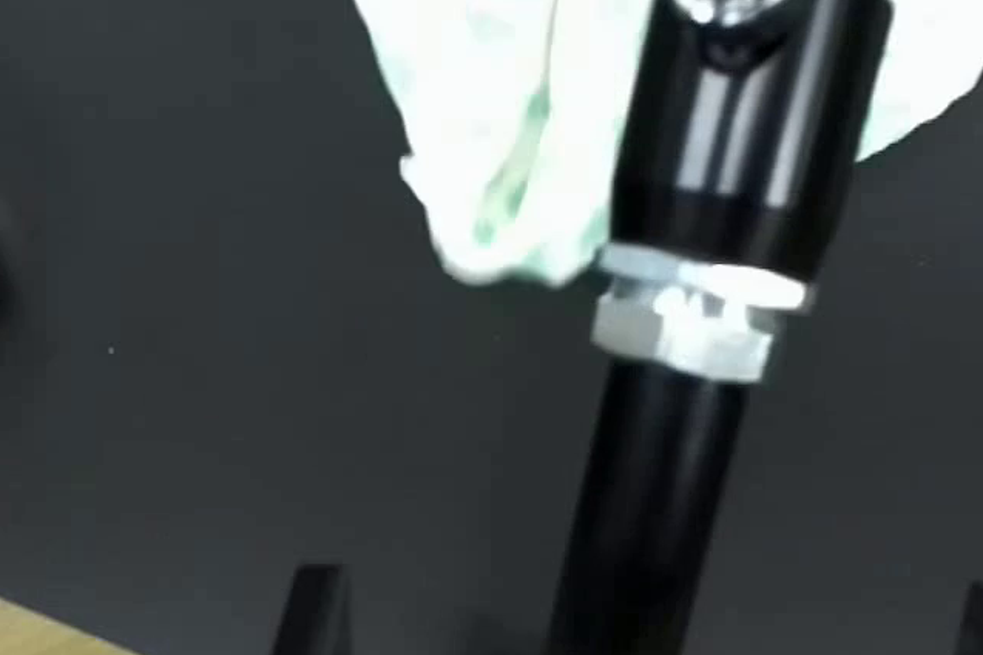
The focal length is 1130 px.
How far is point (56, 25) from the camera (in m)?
0.37
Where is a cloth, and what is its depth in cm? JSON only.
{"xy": [499, 0], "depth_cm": 32.8}
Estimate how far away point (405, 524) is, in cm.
40.9
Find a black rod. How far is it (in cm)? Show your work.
Pixel: (670, 413)
Endpoints: (557, 599), (685, 629)
Size in the image = √((685 − 557)² + (629 − 599)²) = 131 px
Real size ≈ 1.8 cm
Depth = focal length × real size ÷ size in the image = 1130 × 1.8 ÷ 131 = 15.5 cm
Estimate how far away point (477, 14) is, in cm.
33.1
